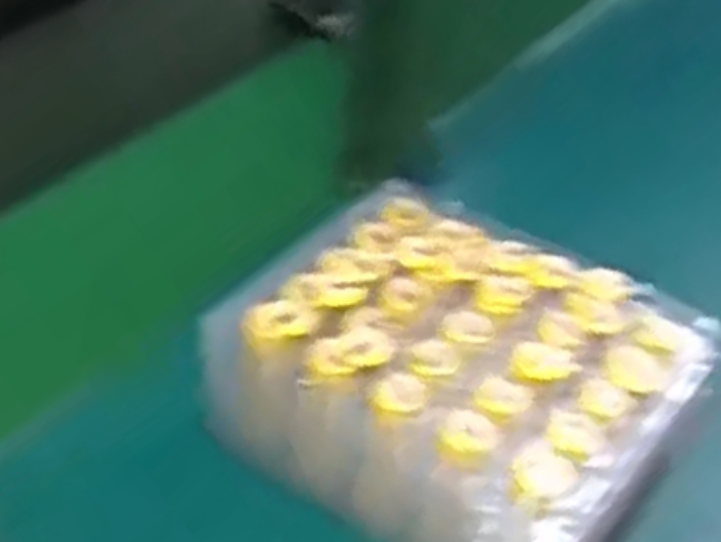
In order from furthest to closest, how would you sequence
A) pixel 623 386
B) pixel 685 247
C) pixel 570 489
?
pixel 685 247
pixel 623 386
pixel 570 489

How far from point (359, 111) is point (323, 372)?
0.214 m

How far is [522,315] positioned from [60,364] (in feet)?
0.980

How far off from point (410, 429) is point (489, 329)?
62 millimetres

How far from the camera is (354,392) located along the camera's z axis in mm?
470

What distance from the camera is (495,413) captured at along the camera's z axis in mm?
463

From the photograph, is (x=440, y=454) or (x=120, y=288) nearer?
(x=440, y=454)

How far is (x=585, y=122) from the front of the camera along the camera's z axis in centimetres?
73.5

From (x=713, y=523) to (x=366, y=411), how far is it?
194 mm

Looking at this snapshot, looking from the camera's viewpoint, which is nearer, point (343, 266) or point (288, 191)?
point (343, 266)

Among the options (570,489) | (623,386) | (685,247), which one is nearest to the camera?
(570,489)

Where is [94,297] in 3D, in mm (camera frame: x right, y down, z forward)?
(-154, 16, 692)

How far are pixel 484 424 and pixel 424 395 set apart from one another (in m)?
0.026

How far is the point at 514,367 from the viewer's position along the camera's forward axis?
1.589 feet

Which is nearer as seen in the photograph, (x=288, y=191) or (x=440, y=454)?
(x=440, y=454)

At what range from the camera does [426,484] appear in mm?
462

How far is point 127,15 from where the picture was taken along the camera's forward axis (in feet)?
2.654

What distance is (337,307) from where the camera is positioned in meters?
0.503

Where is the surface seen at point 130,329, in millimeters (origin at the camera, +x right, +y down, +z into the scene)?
(-133, 34, 690)

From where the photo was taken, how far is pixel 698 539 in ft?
1.807

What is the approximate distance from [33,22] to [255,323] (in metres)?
0.400

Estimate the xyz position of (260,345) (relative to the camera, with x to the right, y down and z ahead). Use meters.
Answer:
(-0.041, 0.031, 0.490)

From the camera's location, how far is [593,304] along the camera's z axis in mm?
514
